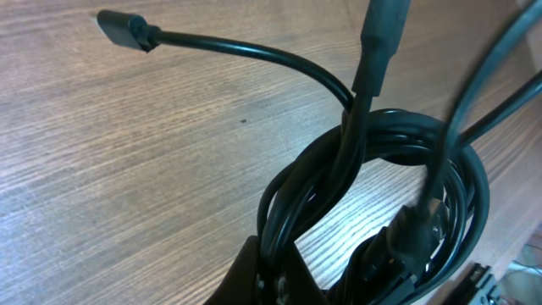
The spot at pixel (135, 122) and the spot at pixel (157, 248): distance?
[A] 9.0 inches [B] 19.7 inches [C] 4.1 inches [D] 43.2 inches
C
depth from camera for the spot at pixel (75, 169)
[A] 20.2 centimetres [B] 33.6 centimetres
A
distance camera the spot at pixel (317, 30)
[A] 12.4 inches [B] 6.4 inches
A
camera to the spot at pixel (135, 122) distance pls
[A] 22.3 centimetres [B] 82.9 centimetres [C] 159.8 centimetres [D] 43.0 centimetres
A
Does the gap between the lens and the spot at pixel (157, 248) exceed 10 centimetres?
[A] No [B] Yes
B
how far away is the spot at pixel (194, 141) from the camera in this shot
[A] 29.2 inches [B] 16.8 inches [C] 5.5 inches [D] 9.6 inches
D
